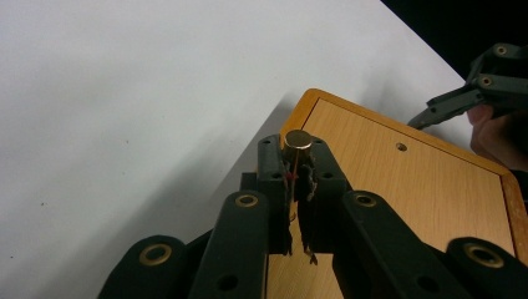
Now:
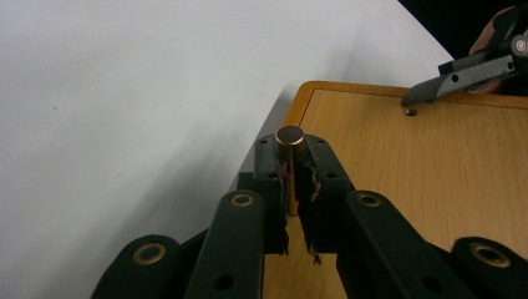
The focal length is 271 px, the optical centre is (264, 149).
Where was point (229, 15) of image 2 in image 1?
[270, 55]
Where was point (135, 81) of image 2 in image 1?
[190, 114]
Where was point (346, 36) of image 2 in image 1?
[375, 74]
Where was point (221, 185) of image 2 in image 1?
hidden
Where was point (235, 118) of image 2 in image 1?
hidden
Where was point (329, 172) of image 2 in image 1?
on the gripper
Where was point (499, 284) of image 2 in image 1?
on the gripper
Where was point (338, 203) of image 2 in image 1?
on the gripper
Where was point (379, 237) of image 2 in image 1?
on the gripper
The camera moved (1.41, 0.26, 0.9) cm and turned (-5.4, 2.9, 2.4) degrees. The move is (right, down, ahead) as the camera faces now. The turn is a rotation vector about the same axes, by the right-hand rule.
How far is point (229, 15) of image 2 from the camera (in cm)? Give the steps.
In image 1: (270, 55)
Lens distortion: small
Without the rotation = (270, 55) rotated by (5.4, -2.9, -2.4) degrees = (252, 25)
Parallax in x = 252 - 229 = 23 px
Pixels from centre = 252 - 264 = -12 px
Depth = (focal length * move right - pixels from centre * move ahead) / parallax = (271 * 1.41 - (-12) * 0.9) / 23 = (382.11 - (-10.8)) / 23 = 392.91 / 23 = 17.1 cm
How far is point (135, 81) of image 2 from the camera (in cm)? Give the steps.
In image 1: (190, 114)
Lens distortion: small
Without the rotation = (190, 114) rotated by (5.4, -2.9, -2.4) degrees = (172, 90)
Parallax in x = 172 - 135 = 37 px
Pixels from centre = 172 - 264 = -92 px
Depth = (focal length * move right - pixels from centre * move ahead) / parallax = (271 * 1.41 - (-92) * 0.9) / 37 = (382.11 - (-82.8)) / 37 = 464.91 / 37 = 12.6 cm
